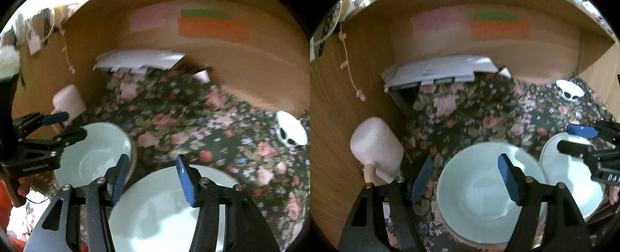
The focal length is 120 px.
How far is the white folded box near x=437, y=72 from where the picture was taken? Answer: About 22 centimeters.
How far is the dark floral cloth near x=474, y=116 from where the picture was taken? Answer: About 32 centimeters.
How far is the pink jug near x=376, y=147 from where the picture was taken? Answer: About 13 centimeters.
How far is the spot at x=430, y=28 from where the picture was taken? Answer: About 26 centimeters.
How far is the spot at x=390, y=80 from where the picture was taken? Answer: About 24 centimeters.
How far is the spot at x=514, y=110 from where the picture was taken? Answer: About 33 centimeters.
